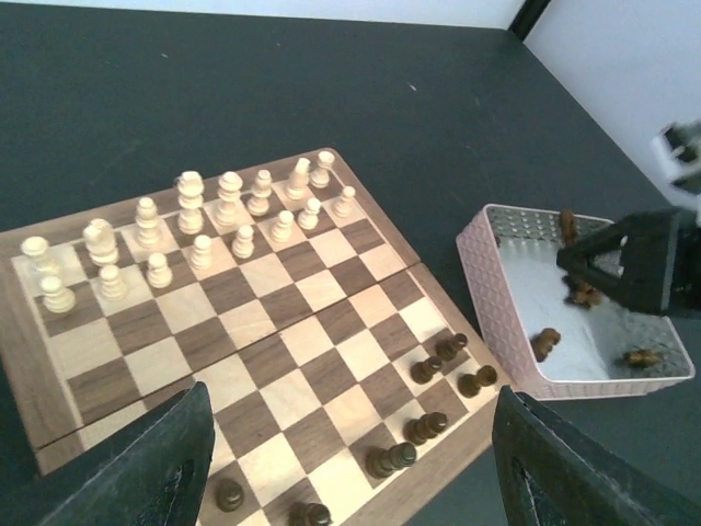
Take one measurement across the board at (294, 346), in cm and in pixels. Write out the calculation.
Actual size ≈ 29.0 cm
Opposite edges: (23, 418), (451, 305)
Size in pixels = √((451 − 23)² + (418 − 305)²) = 443 px
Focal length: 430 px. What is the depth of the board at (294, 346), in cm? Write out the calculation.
Depth = focal length × actual size / size in pixels = 430 × 29.0 / 443 = 28.1 cm
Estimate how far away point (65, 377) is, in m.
0.242
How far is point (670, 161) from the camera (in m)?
0.275
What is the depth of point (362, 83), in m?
0.528
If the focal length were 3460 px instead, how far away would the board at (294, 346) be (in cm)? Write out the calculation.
Depth = focal length × actual size / size in pixels = 3460 × 29.0 / 443 = 226.5 cm
